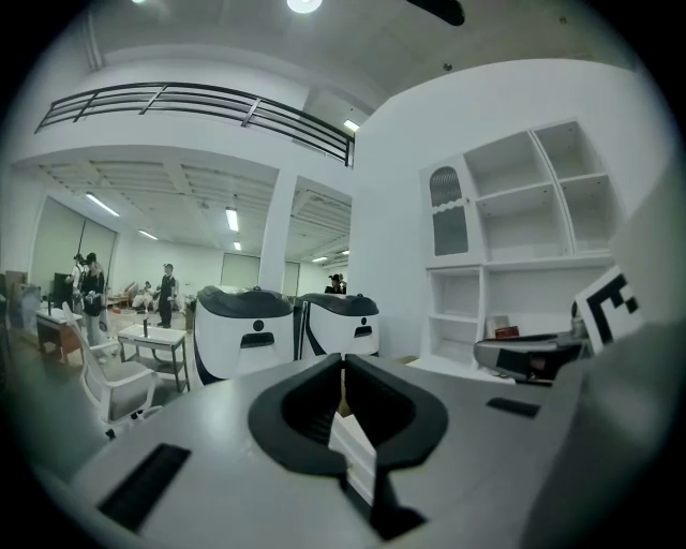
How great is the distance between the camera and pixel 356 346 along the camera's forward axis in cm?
107.6

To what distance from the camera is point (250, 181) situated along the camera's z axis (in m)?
2.208

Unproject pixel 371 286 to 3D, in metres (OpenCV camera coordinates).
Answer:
(0.305, 0.136, 1.678)

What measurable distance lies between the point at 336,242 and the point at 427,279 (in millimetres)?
4281

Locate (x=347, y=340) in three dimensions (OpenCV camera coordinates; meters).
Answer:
(0.037, 0.446, 1.038)

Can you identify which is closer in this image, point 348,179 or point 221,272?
point 348,179

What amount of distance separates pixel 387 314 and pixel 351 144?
9.808ft

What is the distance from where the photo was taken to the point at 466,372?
23.70 inches

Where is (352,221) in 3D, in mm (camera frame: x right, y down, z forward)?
(134, -720, 2153)

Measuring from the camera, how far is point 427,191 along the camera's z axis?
2.943 feet

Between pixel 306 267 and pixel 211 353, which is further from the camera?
pixel 306 267

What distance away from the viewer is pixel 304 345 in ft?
3.719

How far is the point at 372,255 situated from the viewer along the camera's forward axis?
1718 mm

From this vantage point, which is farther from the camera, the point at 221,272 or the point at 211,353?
the point at 221,272

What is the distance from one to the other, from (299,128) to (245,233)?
355.4 centimetres

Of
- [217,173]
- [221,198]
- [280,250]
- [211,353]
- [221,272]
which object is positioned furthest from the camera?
[221,272]

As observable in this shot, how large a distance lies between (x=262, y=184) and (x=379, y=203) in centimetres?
195.6

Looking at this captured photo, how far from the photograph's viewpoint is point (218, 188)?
7.424ft

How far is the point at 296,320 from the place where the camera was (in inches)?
52.75

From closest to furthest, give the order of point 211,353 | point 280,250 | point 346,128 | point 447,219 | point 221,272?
point 211,353 → point 447,219 → point 280,250 → point 346,128 → point 221,272

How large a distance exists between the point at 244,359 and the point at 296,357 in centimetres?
61.3

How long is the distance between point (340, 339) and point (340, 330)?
57mm

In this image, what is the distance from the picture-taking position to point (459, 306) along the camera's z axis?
2.946 feet
